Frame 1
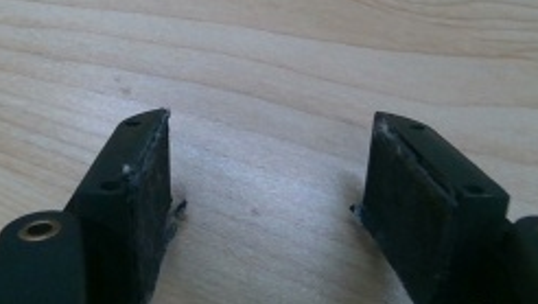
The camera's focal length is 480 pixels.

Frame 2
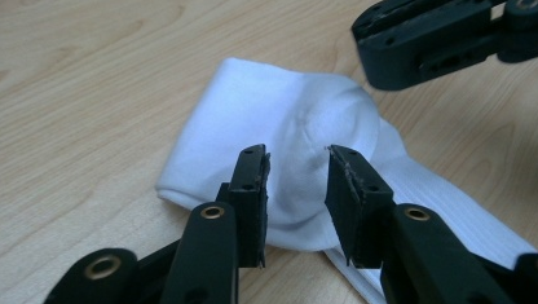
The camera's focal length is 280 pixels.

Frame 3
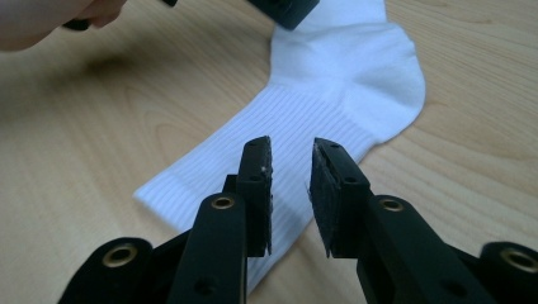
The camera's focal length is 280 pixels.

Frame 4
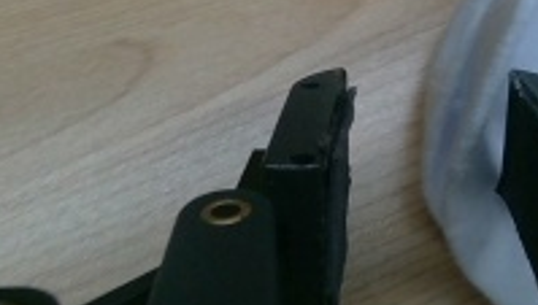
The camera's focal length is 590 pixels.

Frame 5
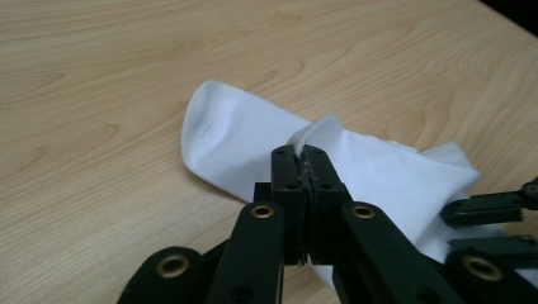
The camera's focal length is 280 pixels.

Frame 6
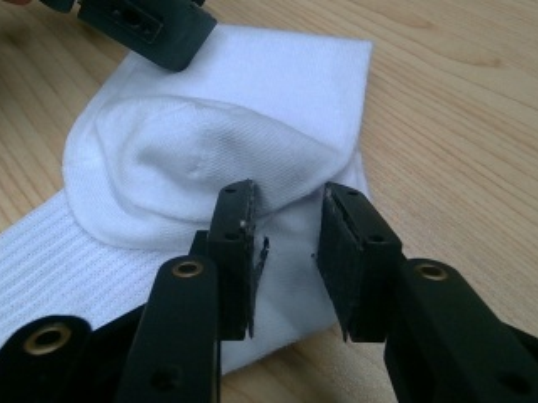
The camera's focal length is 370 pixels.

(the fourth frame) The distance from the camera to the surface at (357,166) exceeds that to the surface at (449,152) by 0.8 inches.
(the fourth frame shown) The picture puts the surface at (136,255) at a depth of 4.4 inches.
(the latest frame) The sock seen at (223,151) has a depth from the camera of 3.5 inches.
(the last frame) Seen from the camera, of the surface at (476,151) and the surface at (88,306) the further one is the surface at (476,151).
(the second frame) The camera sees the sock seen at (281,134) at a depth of 4.8 inches.
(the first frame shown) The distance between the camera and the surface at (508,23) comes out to 5.5 inches.
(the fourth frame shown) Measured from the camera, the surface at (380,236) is 4.5 inches away.
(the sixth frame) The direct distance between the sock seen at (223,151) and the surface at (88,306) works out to 2.3 inches.
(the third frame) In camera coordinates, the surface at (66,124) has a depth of 6.8 inches.
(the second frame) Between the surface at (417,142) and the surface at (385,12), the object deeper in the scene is the surface at (417,142).
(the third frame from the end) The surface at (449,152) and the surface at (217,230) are 1.9 inches apart.
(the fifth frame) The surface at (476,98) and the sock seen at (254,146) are 9.4 inches apart.
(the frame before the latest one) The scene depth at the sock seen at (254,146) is 7.5 inches.
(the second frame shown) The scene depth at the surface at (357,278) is 4.9 inches.
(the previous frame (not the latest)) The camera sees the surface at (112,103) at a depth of 7.8 inches.
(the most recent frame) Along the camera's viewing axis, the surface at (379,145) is 5.2 inches out.
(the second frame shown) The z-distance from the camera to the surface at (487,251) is 4.4 inches.
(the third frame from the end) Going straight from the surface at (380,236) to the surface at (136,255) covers 1.8 inches.
